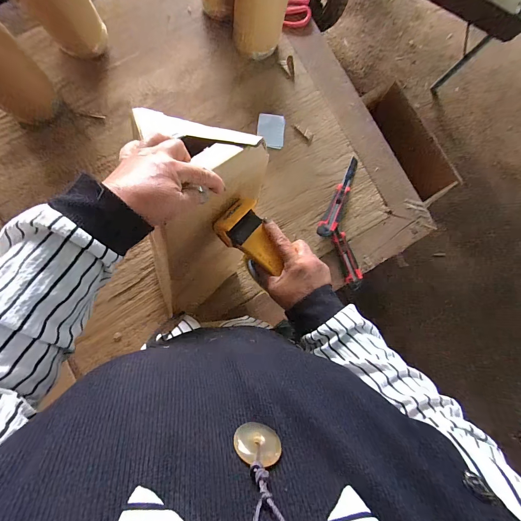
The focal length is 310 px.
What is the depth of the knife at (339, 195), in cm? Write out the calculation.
Opposite edges: (357, 160), (319, 235)
Real size across the view ≈ 20.8 cm
Size in the image = sqrt((357 - 319)^2 + (235 - 160)^2) = 84 px
Distance = focal length * real size / size in the image = 310 * 20.8 / 84 = 76.8 cm
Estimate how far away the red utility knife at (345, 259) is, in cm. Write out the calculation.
Opposite edges: (337, 229), (356, 288)
Real size across the view ≈ 15.1 cm
Size in the image = sqrt((356 - 337)^2 + (288 - 229)^2) = 62 px
Distance = focal length * real size / size in the image = 310 * 15.1 / 62 = 75.5 cm
